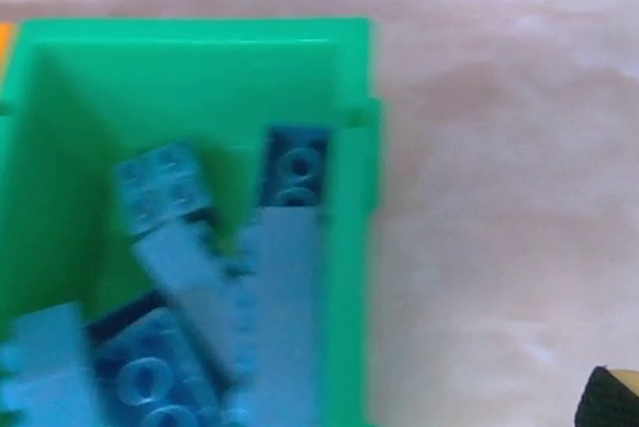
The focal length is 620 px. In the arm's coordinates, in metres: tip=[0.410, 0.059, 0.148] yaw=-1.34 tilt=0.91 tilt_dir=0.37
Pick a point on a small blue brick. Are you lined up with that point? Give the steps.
Small blue brick: at (274, 405)
Going straight down, the gripper lands at: (323, 424)
Gap right in the picture ≈ -0.014 m
Gap up in the picture ≈ 0.005 m
Picture right, in the arm's axes = (cos(yaw), sin(yaw)) = (cos(-1.34), sin(-1.34)) = (0.229, -0.973)
Picture up, in the arm's axes = (-sin(yaw), cos(yaw)) = (0.973, 0.229)
Move = gap right · picture right + gap up · picture up = -0.014 · (0.229, -0.973) + 0.005 · (0.973, 0.229) = (0.002, 0.015) m
Goal = tip + move = (0.410, 0.059) + (0.002, 0.015) = (0.412, 0.074) m
Distance to move = √(0.002² + 0.015²) = 0.015 m
Lined up (within 0.02 m)? 0.015 < 0.02, so yes
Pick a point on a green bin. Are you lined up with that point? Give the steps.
Green bin: at (93, 92)
Going straight down, the gripper lands at: (323, 424)
Gap right in the picture ≈ -0.082 m
Gap up in the picture ≈ 0.115 m
Picture right, in the arm's axes = (cos(yaw), sin(yaw)) = (cos(-1.34), sin(-1.34)) = (0.229, -0.973)
Picture up, in the arm's axes = (-sin(yaw), cos(yaw)) = (0.973, 0.229)
Move = gap right · picture right + gap up · picture up = -0.082 · (0.229, -0.973) + 0.115 · (0.973, 0.229) = (0.093, 0.106) m
Goal = tip + move = (0.410, 0.059) + (0.093, 0.106) = (0.503, 0.165) m
Distance to move = √(0.093² + 0.106²) = 0.141 m
Lined up (within 0.02 m)? 0.141 ≥ 0.02, so no
